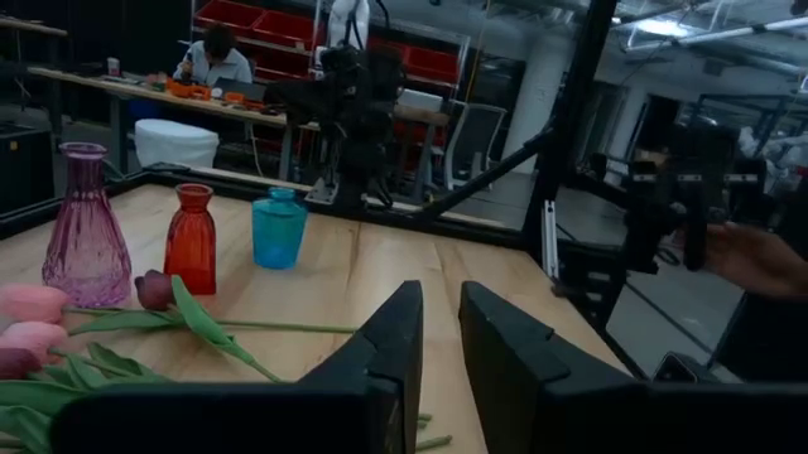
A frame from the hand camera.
With respect to the gripper, is the red vase @ (192,231) located on the left or on the right? Answer in JSON.
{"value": "left"}
What's the distance from the claw tips to the pink vase @ (89,265), in cm? Answer in JSON.
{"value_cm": 39.7}
What's the forward offset of the blue vase @ (279,213) from the fingertips along the tool axis, in cm? Answer in JSON.
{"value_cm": 38.9}
Along the approach direction, how far must the gripper still advance to reach the red vase @ (192,231), in cm? Answer in JSON.
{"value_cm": 29.5}
For the next grasp on the leaf @ (23,423), shift left or shift right? Answer in JSON.
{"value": "left"}
Figure out if the end effector must move up or down in its own image frame to point at the leaf @ (23,423). Answer in JSON.
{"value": "down"}
